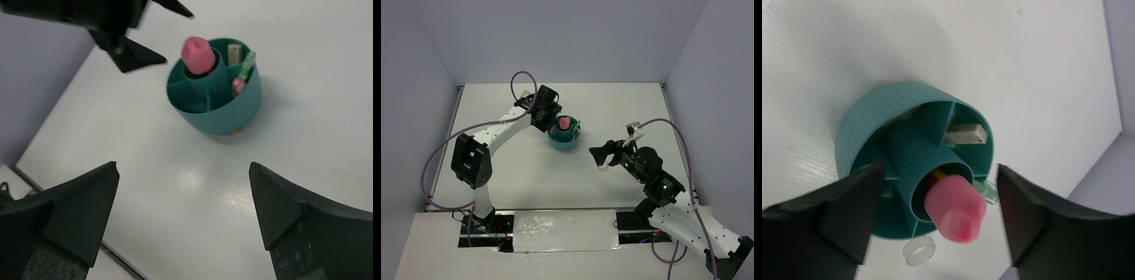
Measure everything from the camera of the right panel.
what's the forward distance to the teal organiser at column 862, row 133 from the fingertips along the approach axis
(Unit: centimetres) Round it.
3

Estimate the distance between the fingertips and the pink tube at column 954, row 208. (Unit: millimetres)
32

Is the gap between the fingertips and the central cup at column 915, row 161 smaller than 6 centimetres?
Yes

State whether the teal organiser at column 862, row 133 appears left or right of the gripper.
left

